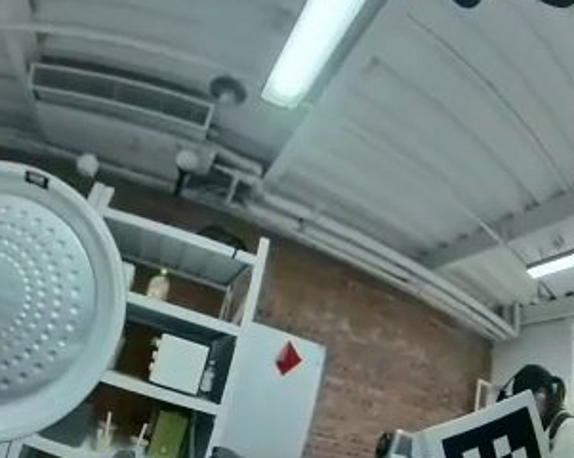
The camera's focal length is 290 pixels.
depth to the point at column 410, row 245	10.2 feet
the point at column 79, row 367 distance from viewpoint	0.6 feet
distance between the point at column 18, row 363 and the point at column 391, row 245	10.8 feet
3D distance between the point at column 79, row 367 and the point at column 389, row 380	9.7 feet
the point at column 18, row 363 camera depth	0.5 feet
